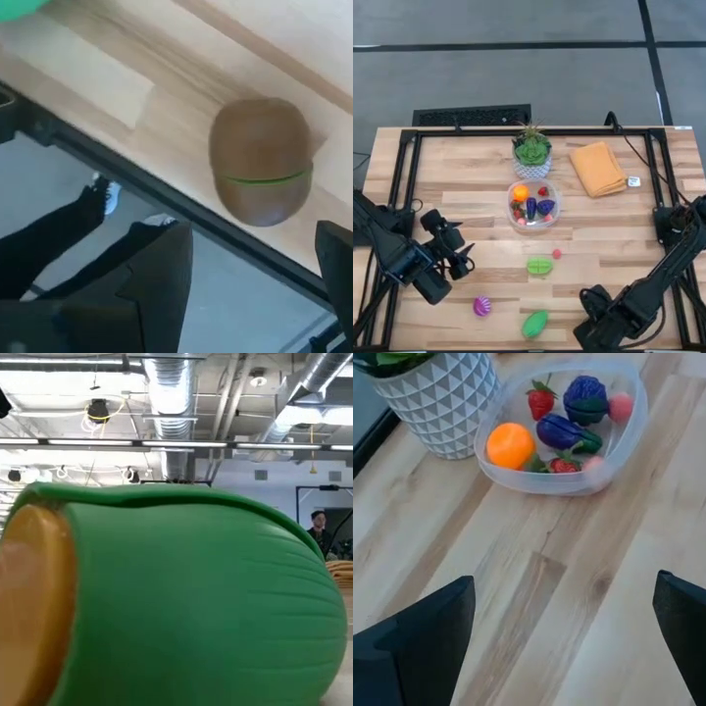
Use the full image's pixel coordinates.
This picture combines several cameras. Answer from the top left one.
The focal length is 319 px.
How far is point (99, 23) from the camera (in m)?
0.176
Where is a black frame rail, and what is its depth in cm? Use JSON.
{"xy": [155, 186], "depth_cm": 21.2}
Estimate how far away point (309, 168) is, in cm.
15.6
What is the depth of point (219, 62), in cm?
17.2
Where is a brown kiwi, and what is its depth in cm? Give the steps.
Position in the image: (260, 160)
Opposite edges: (256, 99), (267, 226)
Size in the image = √((267 - 256)² + (226 - 99)²) = 127 px
Physical size ≈ 6.2 cm
Depth = focal length × physical size / size in the image = 319 × 6.2 / 127 = 15.6 cm
